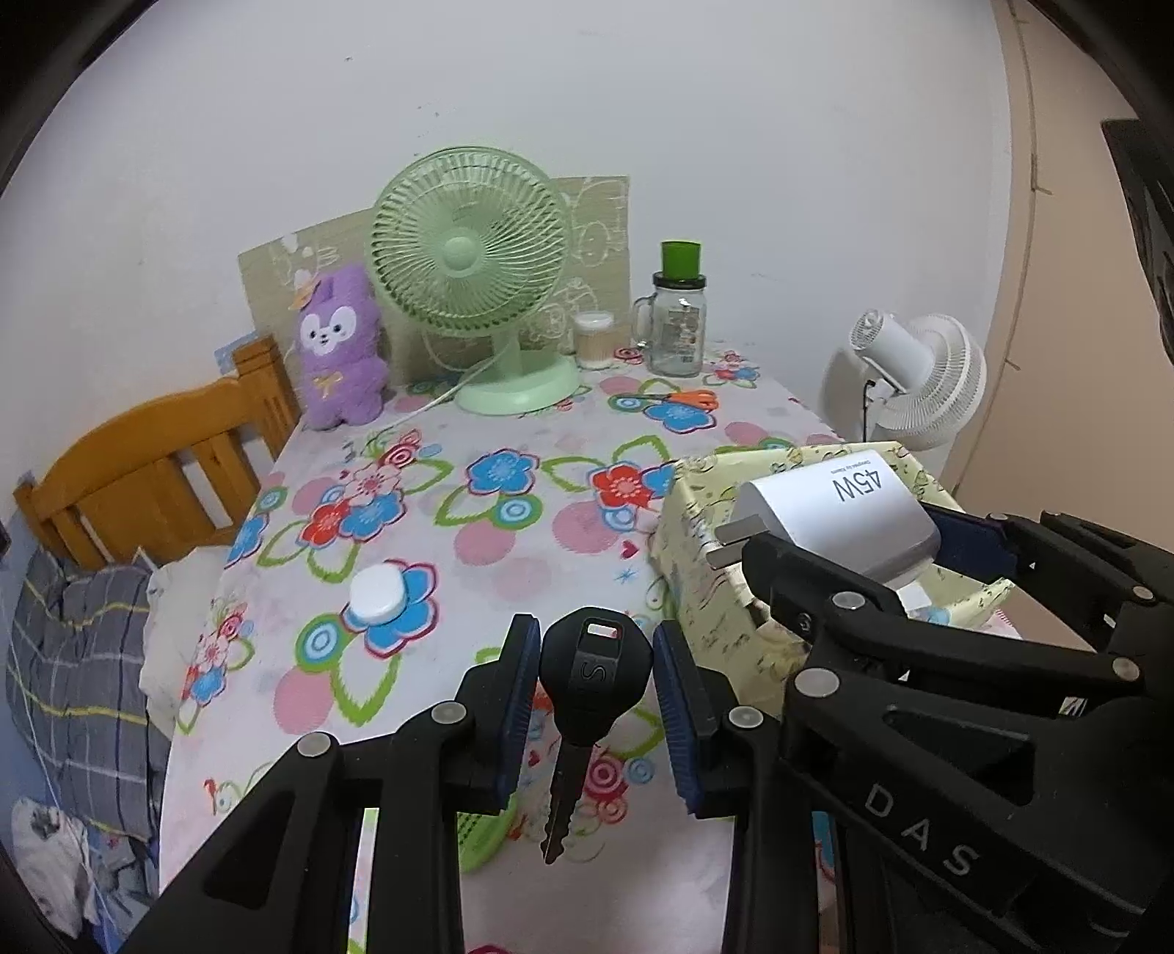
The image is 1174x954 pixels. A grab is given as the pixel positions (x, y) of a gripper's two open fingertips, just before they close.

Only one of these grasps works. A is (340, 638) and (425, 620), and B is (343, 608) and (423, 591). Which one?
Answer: B

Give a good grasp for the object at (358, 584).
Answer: [[344, 622], [418, 578]]

